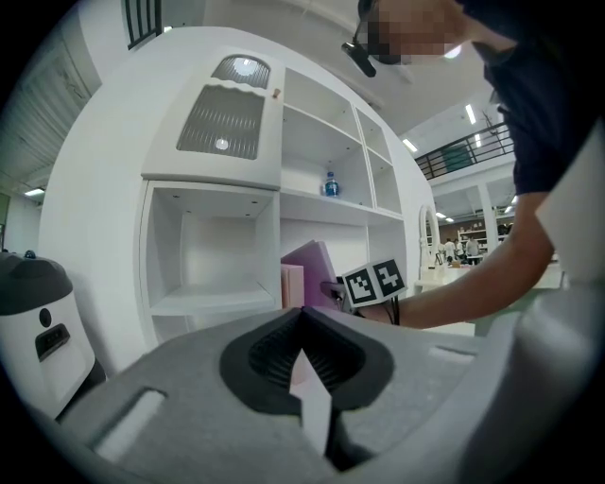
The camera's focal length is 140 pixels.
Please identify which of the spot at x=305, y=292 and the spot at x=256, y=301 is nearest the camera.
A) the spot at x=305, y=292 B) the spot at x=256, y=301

B

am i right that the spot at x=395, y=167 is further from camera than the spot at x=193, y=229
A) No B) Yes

B

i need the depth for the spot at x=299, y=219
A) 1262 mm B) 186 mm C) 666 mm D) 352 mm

C

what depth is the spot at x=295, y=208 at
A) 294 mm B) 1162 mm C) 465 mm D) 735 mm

C

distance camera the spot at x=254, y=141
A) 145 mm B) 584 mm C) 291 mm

C

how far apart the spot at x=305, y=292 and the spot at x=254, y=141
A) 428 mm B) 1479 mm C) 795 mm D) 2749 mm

A

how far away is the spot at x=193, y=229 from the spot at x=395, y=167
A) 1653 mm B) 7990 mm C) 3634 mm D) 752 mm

A

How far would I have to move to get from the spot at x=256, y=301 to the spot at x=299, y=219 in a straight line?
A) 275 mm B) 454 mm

B

